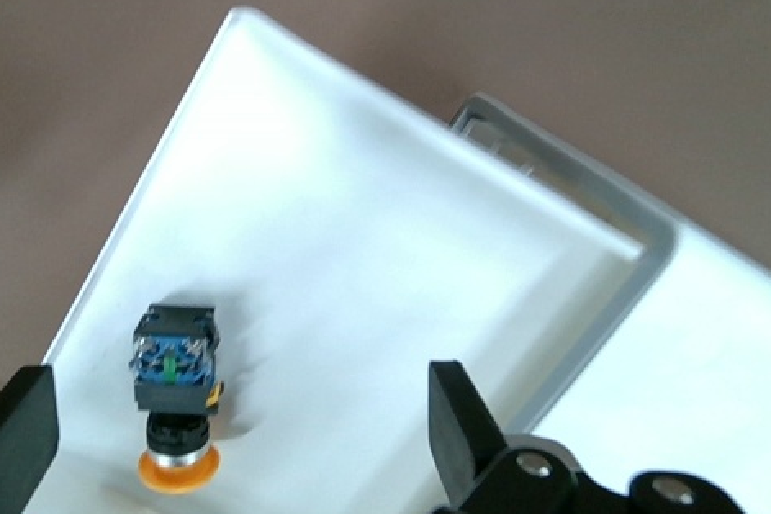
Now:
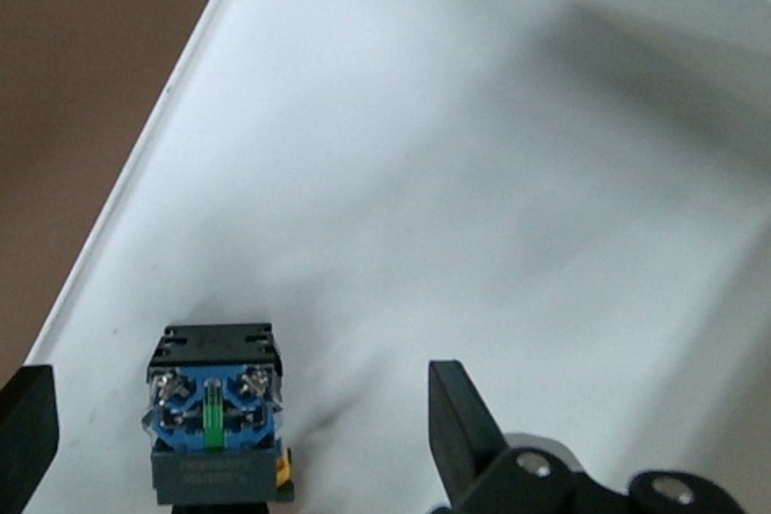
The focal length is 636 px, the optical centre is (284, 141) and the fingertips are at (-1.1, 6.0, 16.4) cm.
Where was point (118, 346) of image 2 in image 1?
[121, 314]
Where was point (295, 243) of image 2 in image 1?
[232, 259]
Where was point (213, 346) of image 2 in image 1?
[173, 323]
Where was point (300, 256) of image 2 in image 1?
[236, 266]
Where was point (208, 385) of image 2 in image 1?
[167, 347]
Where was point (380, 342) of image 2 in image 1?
[287, 323]
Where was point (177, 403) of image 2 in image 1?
[149, 356]
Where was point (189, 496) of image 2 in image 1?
[155, 407]
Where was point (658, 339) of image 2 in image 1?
[467, 339]
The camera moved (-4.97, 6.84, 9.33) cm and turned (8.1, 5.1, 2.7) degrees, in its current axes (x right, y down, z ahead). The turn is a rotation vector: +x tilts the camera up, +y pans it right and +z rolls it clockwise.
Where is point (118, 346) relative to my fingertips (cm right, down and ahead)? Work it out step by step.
Same point in image 1: (121, 314)
Lens distortion: small
Without the rotation = (121, 314) rotated by (-8.1, -5.1, -2.7) degrees = (60, 431)
Disparity in y = 431 − 346 = 85 px
Pixels from centre = 431 − 141 = 290 px
Depth = (focal length × move down − pixels from centre × move ahead) / disparity = (636 × 6.84 − 290 × 9.33) / 85 = (4350.24 − 2705.7) / 85 = 1644.54 / 85 = 19.3 cm
Right of the camera = (x − centre x) × depth / focal length = (118 − 284) × 19.3 / 636 = -5.0 cm
Down from the camera = (y − centre y) × depth / focal length = (346 − 141) × 19.3 / 636 = 6.2 cm
Offset = (right, down, depth) − fingertips = (-5.0, 6.2, 19.3) − (-1.1, 6.0, 16.4) = (-3.9, 0.2, 2.9) cm
Between the fingers? no
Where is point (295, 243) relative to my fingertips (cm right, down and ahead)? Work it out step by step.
Same point in image 1: (232, 259)
Lens distortion: small
Without the rotation = (232, 259) rotated by (-8.1, -5.1, -2.7) degrees = (179, 361)
Disparity in y = 361 − 243 = 118 px
Pixels from centre = 361 − 141 = 220 px
Depth = (focal length × move down − pixels from centre × move ahead) / disparity = (636 × 6.84 − 220 × 9.33) / 118 = (4350.24 − 2052.6) / 118 = 2297.64 / 118 = 19.5 cm
Right of the camera = (x − centre x) × depth / focal length = (295 − 284) × 19.5 / 636 = 0.3 cm
Down from the camera = (y − centre y) × depth / focal length = (243 − 141) × 19.5 / 636 = 3.1 cm
Offset = (right, down, depth) − fingertips = (0.3, 3.1, 19.5) − (-1.1, 6.0, 16.4) = (1.4, -2.9, 3.1) cm
Between the fingers? no
